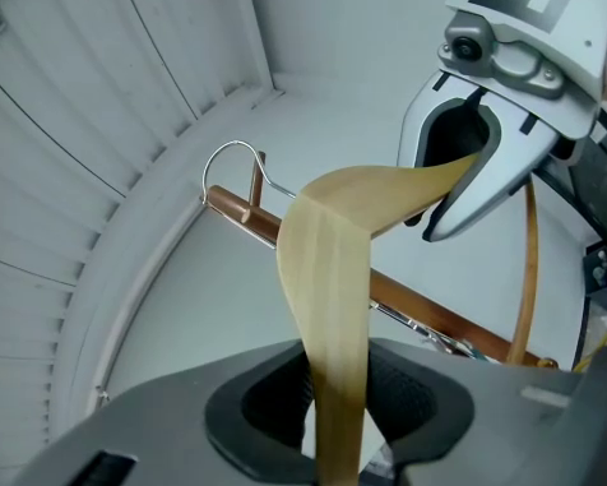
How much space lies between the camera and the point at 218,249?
1119 mm

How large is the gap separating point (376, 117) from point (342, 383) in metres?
1.356

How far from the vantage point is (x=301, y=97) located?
48.07 inches

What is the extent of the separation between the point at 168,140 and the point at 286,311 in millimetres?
1314

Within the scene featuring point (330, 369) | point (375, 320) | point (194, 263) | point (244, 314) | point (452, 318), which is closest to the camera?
point (330, 369)

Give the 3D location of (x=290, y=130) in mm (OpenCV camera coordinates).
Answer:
(-95, -690, 1095)

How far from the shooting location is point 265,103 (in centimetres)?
125.5

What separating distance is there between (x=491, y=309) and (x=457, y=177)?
0.908 m

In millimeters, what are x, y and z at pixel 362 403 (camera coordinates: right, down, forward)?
(26, 76, 72)

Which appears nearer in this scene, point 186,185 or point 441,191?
point 441,191

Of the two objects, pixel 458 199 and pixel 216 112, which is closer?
pixel 458 199

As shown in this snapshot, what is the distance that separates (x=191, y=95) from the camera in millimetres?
1026

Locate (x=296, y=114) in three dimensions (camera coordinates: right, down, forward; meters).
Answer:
(-0.065, -0.857, 1.150)

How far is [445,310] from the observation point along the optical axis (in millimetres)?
186

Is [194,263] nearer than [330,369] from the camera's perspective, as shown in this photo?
No

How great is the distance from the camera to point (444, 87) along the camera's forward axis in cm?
9.3

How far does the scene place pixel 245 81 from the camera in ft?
4.030

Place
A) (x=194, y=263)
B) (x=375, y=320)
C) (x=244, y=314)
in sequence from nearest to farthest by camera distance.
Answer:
1. (x=375, y=320)
2. (x=244, y=314)
3. (x=194, y=263)

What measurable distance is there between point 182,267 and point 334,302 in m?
1.292

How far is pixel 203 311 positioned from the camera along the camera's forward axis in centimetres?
100.3

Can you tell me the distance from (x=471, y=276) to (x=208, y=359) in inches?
53.30

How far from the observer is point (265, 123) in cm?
116.4

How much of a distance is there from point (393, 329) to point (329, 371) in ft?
2.920
